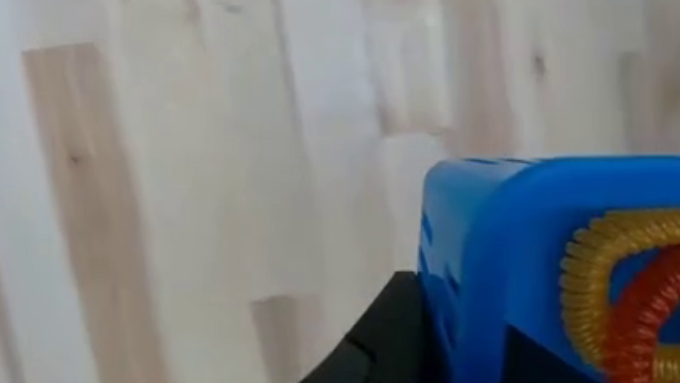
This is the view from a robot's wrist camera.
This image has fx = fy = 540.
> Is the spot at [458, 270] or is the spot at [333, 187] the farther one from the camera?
Between the spot at [458, 270] and the spot at [333, 187], the one lying at greater depth is the spot at [333, 187].
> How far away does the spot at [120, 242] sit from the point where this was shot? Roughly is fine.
The depth at the spot at [120, 242] is 30cm.
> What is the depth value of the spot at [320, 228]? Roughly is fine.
From the lens, the spot at [320, 228] is about 31cm away.
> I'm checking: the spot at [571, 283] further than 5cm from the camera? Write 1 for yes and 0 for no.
1
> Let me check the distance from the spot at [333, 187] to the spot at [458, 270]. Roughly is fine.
The Euclidean distance from the spot at [333, 187] to the spot at [458, 270] measures 24cm.
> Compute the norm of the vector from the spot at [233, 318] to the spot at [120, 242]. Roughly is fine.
The 3D distance between the spot at [233, 318] and the spot at [120, 242] comes to 7cm.
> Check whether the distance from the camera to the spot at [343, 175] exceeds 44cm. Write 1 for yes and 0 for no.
0
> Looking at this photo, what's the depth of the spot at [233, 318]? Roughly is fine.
The distance between the lens and the spot at [233, 318] is 31cm.
